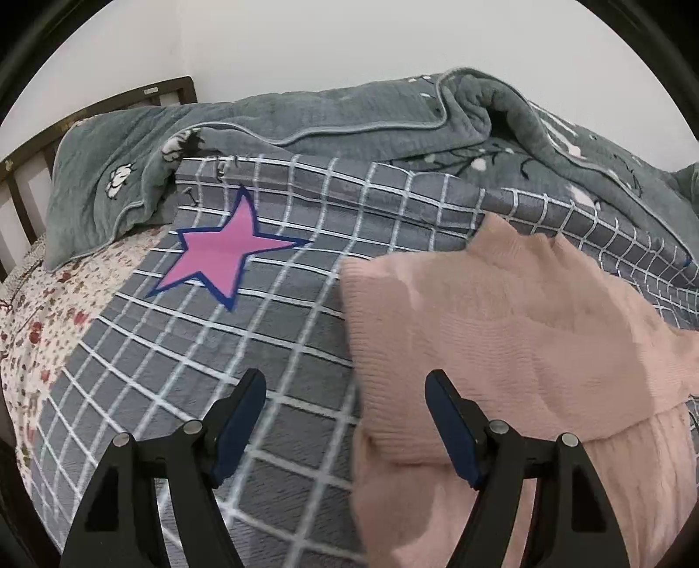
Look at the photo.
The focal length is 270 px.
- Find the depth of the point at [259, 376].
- roughly 4.1 inches
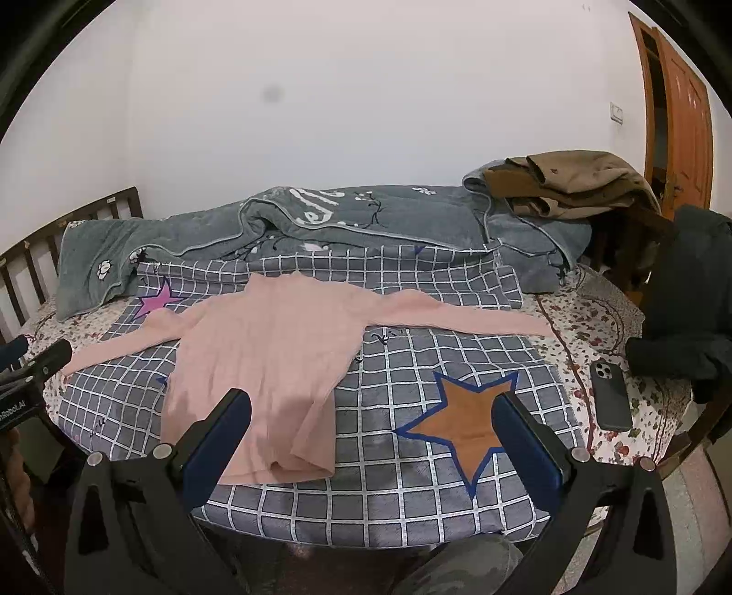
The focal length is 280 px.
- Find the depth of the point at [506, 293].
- roughly 23.8 inches
